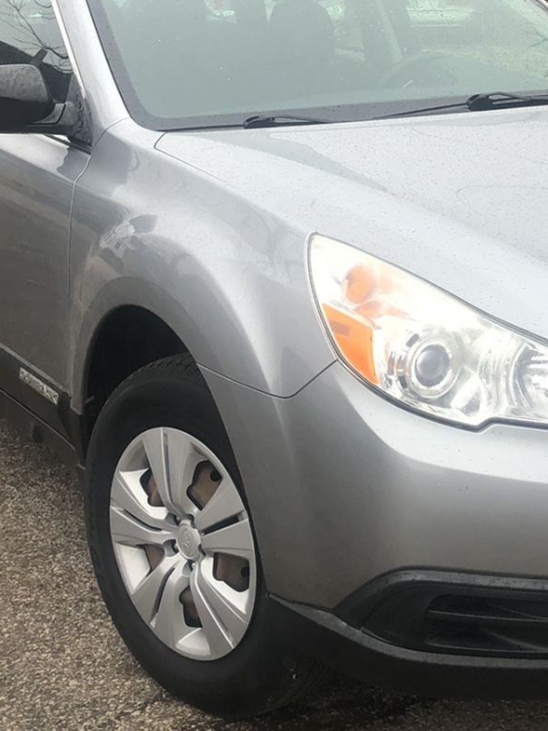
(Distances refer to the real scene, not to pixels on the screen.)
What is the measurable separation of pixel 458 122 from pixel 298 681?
1.35m

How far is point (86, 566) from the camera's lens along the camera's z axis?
392 cm

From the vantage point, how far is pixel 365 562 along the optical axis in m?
2.50

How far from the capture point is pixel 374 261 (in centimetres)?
257

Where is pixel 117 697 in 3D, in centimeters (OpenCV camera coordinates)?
(-34, 73, 324)

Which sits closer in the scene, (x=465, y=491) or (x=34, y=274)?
(x=465, y=491)

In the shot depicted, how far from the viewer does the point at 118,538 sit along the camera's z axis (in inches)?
126

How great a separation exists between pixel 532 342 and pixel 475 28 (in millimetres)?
1832

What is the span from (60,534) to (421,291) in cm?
194

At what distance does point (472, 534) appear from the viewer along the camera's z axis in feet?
7.88

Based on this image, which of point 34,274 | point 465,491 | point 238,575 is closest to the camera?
point 465,491

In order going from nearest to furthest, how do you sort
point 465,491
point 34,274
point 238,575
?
point 465,491 → point 238,575 → point 34,274

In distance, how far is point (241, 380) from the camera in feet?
8.76

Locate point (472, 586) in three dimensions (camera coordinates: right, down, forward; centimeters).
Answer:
(34, 38, 243)

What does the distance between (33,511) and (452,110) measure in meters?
1.77

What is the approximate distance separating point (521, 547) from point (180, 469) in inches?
33.0

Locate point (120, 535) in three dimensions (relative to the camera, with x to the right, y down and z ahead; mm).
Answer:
(-332, 368, 3186)

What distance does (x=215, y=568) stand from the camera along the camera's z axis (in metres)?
2.93

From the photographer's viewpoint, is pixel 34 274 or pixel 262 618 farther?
pixel 34 274

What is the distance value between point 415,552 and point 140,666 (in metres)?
1.08

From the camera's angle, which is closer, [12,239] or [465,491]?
[465,491]

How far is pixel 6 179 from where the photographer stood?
146 inches

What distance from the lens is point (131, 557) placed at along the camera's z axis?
3.17 meters
